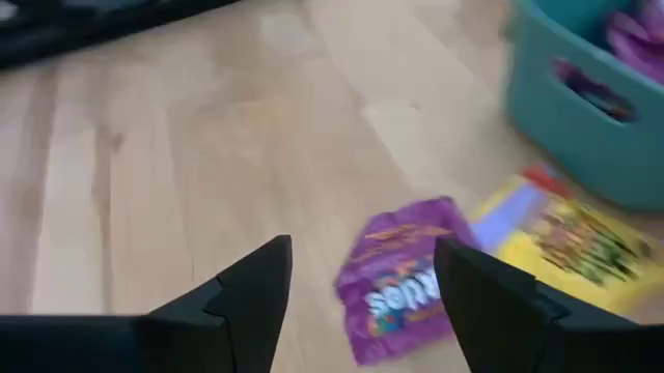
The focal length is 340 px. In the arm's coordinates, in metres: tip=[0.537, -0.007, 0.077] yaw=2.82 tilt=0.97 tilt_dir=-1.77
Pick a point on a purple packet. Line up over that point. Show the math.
Purple packet: pixel (404, 279)
Where the gripper would land: (377, 305)
Error right in the image ≈ 0.014 m
Error up in the image ≈ 0.012 m
Image right, in the arm's axes = (cos(yaw), sin(yaw)) = (cos(2.82), sin(2.82)) = (-0.949, 0.316)
Image up, in the arm's axes = (-sin(yaw), cos(yaw)) = (-0.316, -0.949)
Move = error right × image right + error up × image up = 0.014 × (-0.949, 0.316) + 0.012 × (-0.316, -0.949) = (-0.017, -0.007) m
Target = tip + move = (0.537, -0.007) + (-0.017, -0.007) = (0.520, -0.014) m
Distance to move = √((-0.017)² + (-0.007)²) = 0.018 m
Lined up before the move (within 0.02 m)? 0.018 < 0.02, so yes
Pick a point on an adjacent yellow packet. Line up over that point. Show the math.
Adjacent yellow packet: pixel (565, 247)
Where the gripper would land: (377, 305)
Error right in the image ≈ 0.095 m
Error up in the image ≈ 0.024 m
Image right, in the arm's axes = (cos(yaw), sin(yaw)) = (cos(2.82), sin(2.82)) = (-0.949, 0.316)
Image up, in the arm's axes = (-sin(yaw), cos(yaw)) = (-0.316, -0.949)
Move = error right × image right + error up × image up = 0.095 × (-0.949, 0.316) + 0.024 × (-0.316, -0.949) = (-0.098, 0.007) m
Target = tip + move = (0.537, -0.007) + (-0.098, 0.007) = (0.439, 0.000) m
Distance to move = √((-0.098)² + 0.007²) = 0.098 m
Lined up before the move (within 0.02 m)? 0.098 ≥ 0.02, so no
